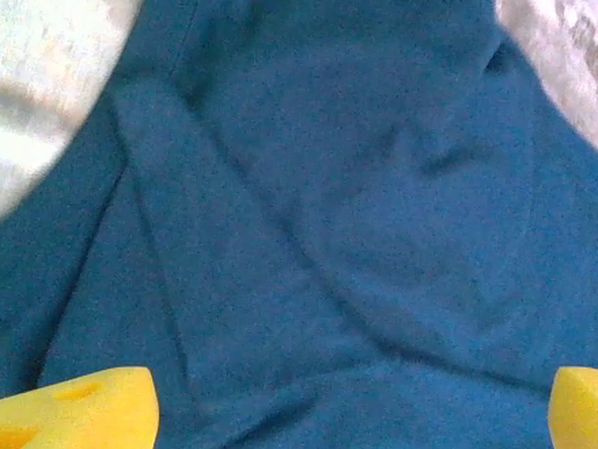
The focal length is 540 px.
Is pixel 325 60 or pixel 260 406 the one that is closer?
pixel 325 60

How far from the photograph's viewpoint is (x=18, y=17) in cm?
22.2

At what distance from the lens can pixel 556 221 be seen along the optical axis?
413 mm

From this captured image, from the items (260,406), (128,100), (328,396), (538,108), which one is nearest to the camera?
(128,100)

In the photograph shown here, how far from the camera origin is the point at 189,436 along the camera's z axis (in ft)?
0.936

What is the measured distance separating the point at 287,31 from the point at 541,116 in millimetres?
224

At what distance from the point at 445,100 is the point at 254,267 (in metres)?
0.140

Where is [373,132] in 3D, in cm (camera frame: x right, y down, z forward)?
(4.1, -5.0, 28.8)

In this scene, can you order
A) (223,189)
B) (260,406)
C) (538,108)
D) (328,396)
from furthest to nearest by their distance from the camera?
(538,108), (328,396), (260,406), (223,189)

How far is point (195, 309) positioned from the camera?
0.879 feet

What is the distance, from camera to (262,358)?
29.0cm

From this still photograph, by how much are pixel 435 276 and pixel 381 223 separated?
0.216 feet

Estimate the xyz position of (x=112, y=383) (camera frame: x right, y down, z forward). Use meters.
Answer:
(-0.029, 0.024, 0.086)

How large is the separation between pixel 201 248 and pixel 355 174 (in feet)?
0.304

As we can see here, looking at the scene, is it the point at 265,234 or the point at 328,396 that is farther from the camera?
the point at 328,396

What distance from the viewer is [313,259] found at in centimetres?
30.1

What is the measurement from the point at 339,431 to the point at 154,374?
12.6 cm

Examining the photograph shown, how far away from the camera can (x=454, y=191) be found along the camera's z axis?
0.337 m

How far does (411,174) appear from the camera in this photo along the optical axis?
1.024ft

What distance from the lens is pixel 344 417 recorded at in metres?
0.331

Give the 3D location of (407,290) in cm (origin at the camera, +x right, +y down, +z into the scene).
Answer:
(7.0, 4.2, 34.1)

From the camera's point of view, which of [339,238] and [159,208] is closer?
[159,208]

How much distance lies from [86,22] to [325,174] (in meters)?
0.134
